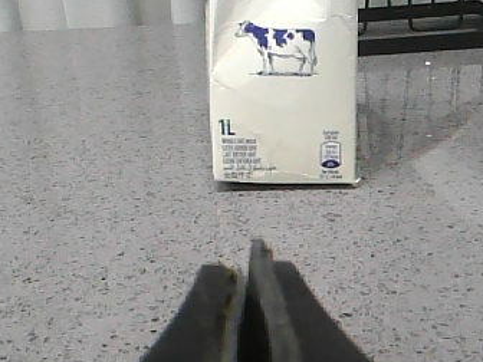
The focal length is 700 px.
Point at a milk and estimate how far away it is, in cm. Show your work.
Location: (283, 9)
Endpoints: (207, 10), (355, 10)
Size in pixels = 355 - 207 = 148 px
Actual size ≈ 7.0 cm
Distance from the camera = focal length · actual size / size in pixels = 700 · 7.0 / 148 = 33.1 cm
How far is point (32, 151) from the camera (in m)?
0.450
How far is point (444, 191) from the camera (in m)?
0.355
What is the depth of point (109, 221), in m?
0.352
